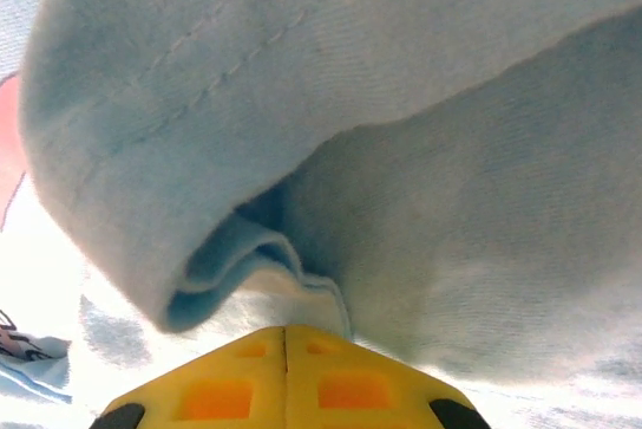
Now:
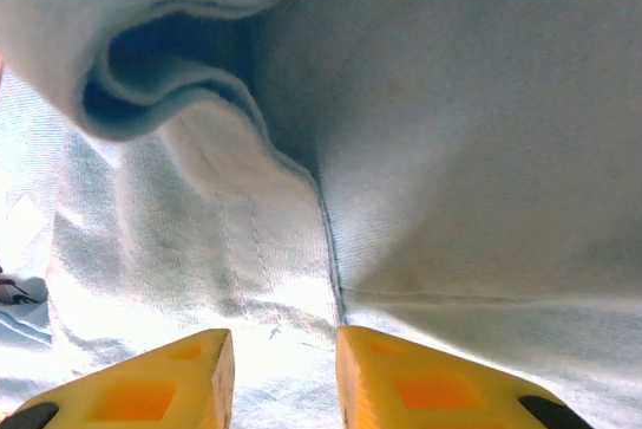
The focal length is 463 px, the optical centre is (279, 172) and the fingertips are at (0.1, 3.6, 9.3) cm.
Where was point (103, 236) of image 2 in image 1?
[127, 320]
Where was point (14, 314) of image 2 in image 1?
[30, 374]
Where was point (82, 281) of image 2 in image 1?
[105, 362]
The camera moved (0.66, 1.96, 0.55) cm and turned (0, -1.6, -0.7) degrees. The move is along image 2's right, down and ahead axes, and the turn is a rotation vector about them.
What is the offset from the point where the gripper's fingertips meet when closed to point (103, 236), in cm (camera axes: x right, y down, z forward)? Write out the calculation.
In image 1: (127, 320)
Lens distortion: small
With the camera's turn undone = (127, 320) rotated by (0, 1.6, 0.7) degrees = (139, 317)
Shift in y = 317 - 236 = 81 px
Pixels from centre = 317 - 172 = 145 px
Depth = (focal length * move down - pixels from centre * move ahead) / shift = (463 * 1.96 - 145 * 0.55) / 81 = (907.48 - 79.75) / 81 = 827.73 / 81 = 10.2 cm
Right of the camera = (x - centre x) * depth / focal length = (103 - 279) * 10.2 / 463 = -3.9 cm
Down from the camera = (y - centre y) * depth / focal length = (236 - 172) * 10.2 / 463 = 1.4 cm
From the fingertips = (right, down, depth) - fingertips = (-3.9, 1.4, 10.2) - (0.1, 3.6, 9.3) = (-4.0, -2.2, 0.9) cm
Would closing now pinch that exact spot? no
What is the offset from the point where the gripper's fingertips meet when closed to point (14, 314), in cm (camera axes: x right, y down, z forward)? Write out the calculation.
In image 1: (30, 374)
Lens distortion: small
With the camera's turn undone = (30, 374) rotated by (0, 1.6, 0.7) degrees = (44, 368)
Shift in y = 368 - 314 = 54 px
Pixels from centre = 368 - 172 = 196 px
Depth = (focal length * move down - pixels from centre * move ahead) / shift = (463 * 1.96 - 196 * 0.55) / 54 = (907.48 - 107.8) / 54 = 799.68 / 54 = 14.8 cm
Right of the camera = (x - centre x) * depth / focal length = (14 - 279) * 14.8 / 463 = -8.5 cm
Down from the camera = (y - centre y) * depth / focal length = (314 - 172) * 14.8 / 463 = 4.5 cm
From the fingertips = (right, down, depth) - fingertips = (-8.5, 4.5, 14.8) - (0.1, 3.6, 9.3) = (-8.6, 0.9, 5.5) cm
Would closing now pinch that exact spot? no
